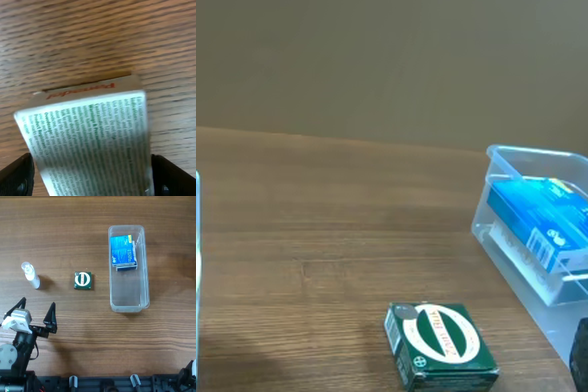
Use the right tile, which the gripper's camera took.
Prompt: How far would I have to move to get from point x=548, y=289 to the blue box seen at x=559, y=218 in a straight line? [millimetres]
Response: approx. 65 millimetres

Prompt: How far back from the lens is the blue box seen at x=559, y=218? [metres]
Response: approx. 0.395 metres

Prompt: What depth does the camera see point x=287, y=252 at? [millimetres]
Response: approx. 390 millimetres

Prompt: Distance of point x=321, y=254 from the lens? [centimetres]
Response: approx. 40.0 centimetres

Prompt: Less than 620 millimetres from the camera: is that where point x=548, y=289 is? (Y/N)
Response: Y

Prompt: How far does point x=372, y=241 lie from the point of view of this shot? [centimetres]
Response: approx. 43.5 centimetres

